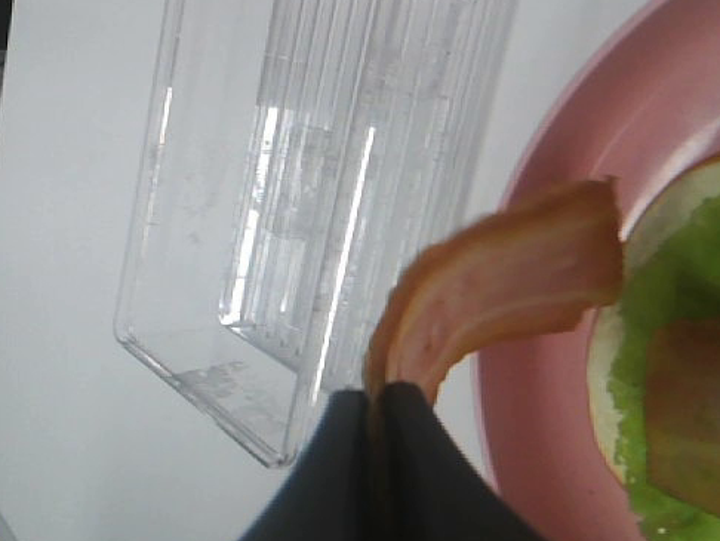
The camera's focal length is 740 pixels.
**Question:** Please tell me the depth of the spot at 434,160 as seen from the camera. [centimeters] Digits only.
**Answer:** 26.7

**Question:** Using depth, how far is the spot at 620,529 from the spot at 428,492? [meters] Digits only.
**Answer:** 0.145

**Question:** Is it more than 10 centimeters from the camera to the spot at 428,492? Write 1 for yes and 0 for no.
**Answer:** 0

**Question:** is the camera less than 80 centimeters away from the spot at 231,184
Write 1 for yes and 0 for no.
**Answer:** 1

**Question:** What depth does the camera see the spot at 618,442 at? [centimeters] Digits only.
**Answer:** 18.9

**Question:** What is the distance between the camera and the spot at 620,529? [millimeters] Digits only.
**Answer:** 207

